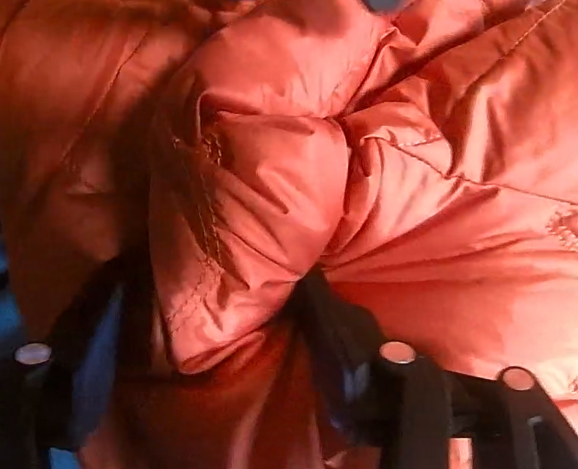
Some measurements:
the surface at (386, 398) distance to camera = 7 centimetres
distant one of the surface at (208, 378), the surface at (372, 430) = the surface at (208, 378)
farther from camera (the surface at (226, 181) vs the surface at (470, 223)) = the surface at (470, 223)
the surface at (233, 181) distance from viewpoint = 8 centimetres
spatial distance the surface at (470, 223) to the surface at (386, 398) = 6 centimetres
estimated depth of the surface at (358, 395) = 7 centimetres
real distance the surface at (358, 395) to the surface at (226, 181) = 5 centimetres
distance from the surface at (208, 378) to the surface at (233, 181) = 5 centimetres
